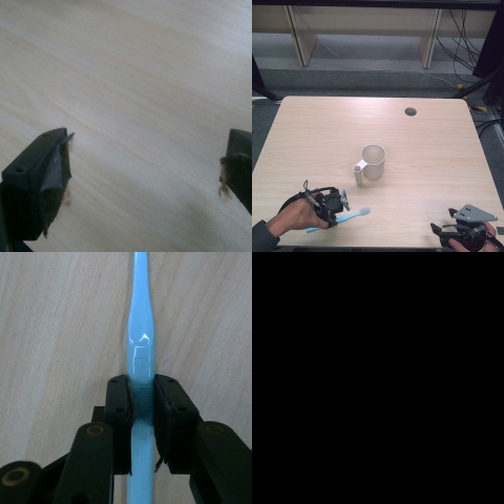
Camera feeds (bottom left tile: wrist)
### If I'm looking through this camera, how far away is point (x=2, y=394)?
0.110 m

### Can you tell how far the toothbrush seen at (x=141, y=341) is from the camera?
0.098 m

### What's the distance to point (x=189, y=322) from the camera position?
0.106 m

